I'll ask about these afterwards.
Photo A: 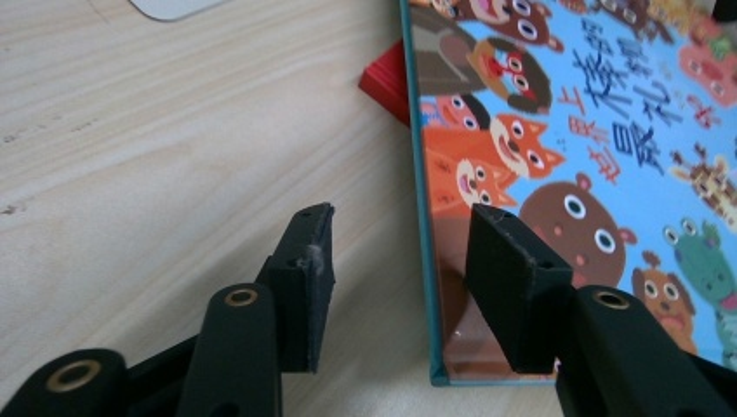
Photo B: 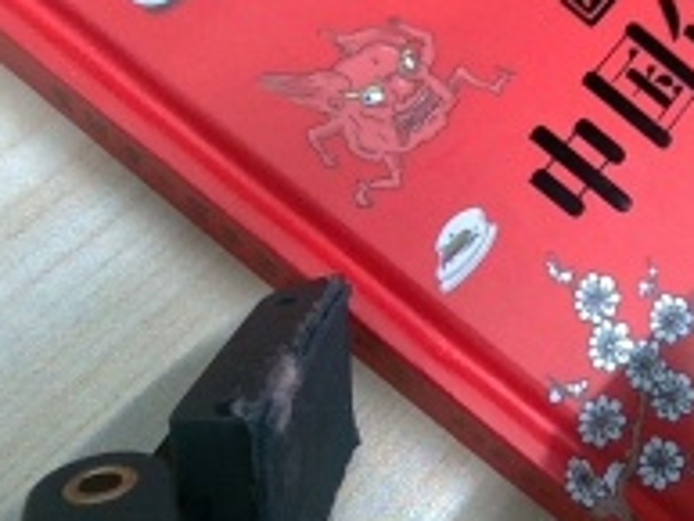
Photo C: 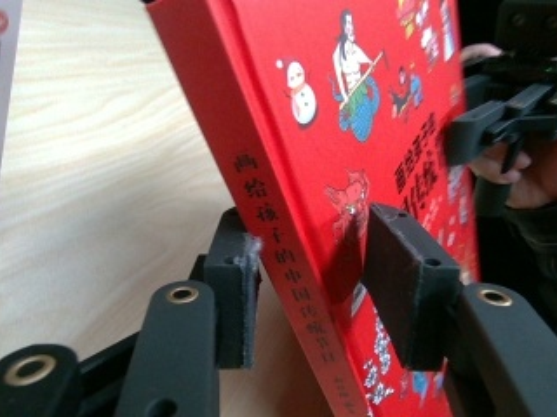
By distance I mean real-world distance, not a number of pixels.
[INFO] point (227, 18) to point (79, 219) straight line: 8in
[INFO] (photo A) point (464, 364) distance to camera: 4in
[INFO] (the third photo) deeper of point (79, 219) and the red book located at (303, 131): Point (79, 219)
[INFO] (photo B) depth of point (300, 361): 3in
